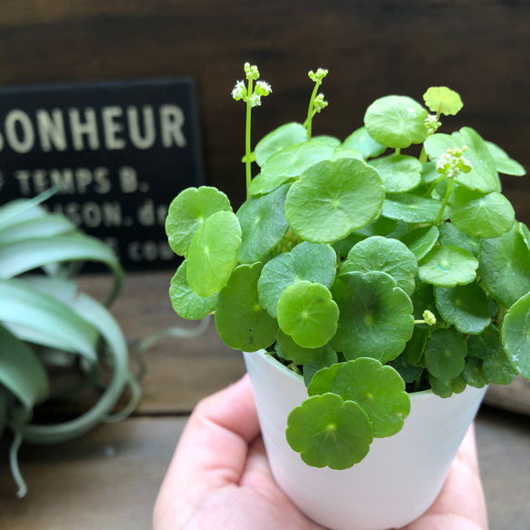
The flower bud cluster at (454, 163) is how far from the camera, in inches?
Somewhere near 8.7 inches.
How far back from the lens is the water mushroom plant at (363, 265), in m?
Maybe 0.231 meters.
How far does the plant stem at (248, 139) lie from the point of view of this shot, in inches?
Its depth is about 9.9 inches.
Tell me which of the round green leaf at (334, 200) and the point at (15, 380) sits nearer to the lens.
The round green leaf at (334, 200) is nearer.
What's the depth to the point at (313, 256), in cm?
Around 22.9 centimeters.
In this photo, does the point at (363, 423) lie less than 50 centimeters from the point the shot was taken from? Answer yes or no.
yes
